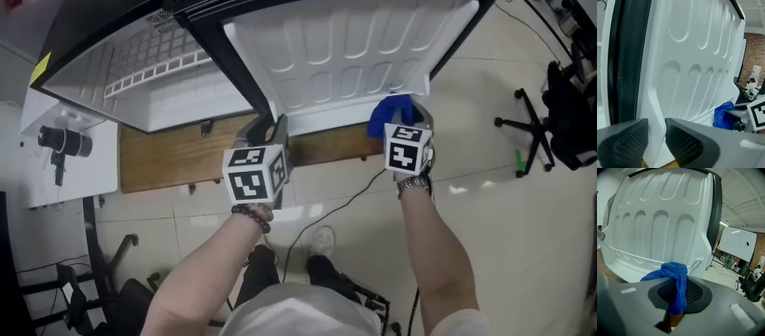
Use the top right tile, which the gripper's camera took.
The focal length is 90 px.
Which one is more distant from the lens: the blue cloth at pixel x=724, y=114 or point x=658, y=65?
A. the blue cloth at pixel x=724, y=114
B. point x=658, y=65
A.

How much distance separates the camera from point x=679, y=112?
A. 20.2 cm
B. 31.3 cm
A.

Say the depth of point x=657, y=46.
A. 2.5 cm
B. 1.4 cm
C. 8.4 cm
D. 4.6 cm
C.

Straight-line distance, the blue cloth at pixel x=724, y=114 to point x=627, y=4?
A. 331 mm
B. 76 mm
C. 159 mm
A.

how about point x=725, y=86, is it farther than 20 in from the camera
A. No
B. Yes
A.

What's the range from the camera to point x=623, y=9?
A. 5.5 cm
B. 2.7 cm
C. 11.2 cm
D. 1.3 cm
A.

